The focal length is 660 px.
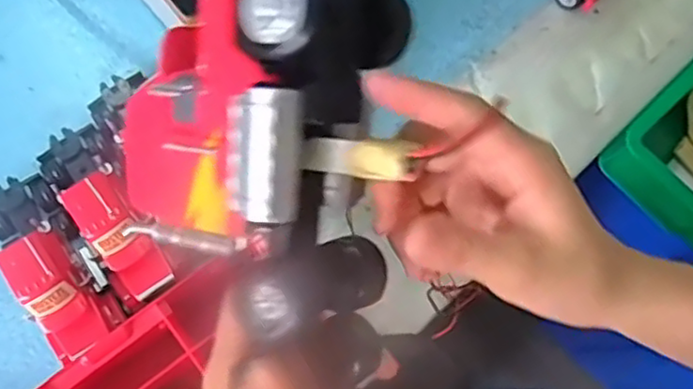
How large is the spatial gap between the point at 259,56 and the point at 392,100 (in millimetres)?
54

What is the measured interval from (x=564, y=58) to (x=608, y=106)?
7.3 centimetres

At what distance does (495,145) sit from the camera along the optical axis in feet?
0.874

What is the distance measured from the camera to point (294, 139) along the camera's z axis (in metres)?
0.250

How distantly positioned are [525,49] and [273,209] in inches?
23.53

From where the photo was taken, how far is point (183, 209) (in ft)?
0.901

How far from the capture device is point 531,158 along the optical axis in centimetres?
27.2

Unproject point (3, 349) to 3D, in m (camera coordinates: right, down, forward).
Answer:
(-0.353, 0.159, 0.640)

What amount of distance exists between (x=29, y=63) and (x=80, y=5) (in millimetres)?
88

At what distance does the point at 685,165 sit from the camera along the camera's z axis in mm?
765

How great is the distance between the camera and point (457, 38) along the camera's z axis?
0.779 meters

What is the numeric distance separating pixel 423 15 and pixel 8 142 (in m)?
0.478

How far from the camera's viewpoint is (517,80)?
0.752 metres

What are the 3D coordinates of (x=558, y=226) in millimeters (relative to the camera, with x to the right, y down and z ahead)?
(83, 14, 274)

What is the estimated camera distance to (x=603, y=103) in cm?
76.2

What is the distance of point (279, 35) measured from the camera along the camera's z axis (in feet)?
0.760

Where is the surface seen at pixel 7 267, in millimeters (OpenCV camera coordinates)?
(-302, 65, 560)
